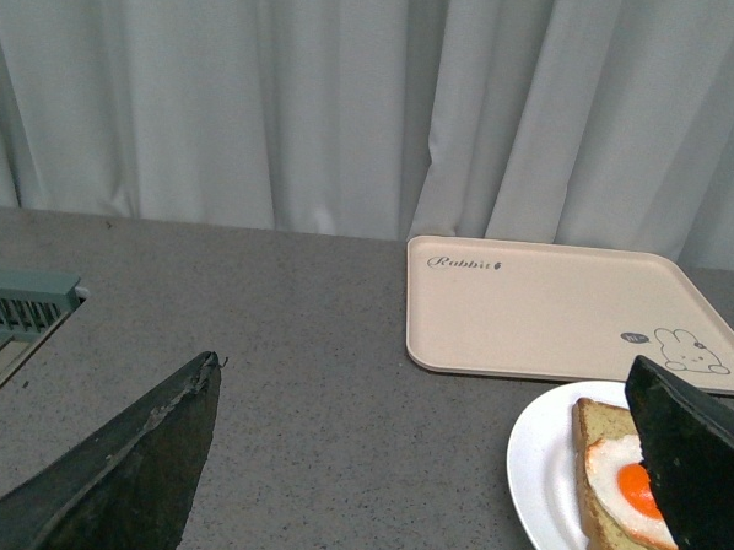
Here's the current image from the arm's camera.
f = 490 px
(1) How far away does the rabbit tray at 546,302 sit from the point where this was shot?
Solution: approximately 59.6 cm
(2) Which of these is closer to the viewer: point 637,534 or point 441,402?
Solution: point 637,534
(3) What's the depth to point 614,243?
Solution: approximately 68.7 cm
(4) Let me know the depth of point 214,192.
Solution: approximately 69.2 cm
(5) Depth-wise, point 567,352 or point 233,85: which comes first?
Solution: point 567,352
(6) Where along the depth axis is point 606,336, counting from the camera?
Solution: approximately 54.8 cm
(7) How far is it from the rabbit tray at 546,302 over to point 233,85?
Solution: approximately 46.8 cm
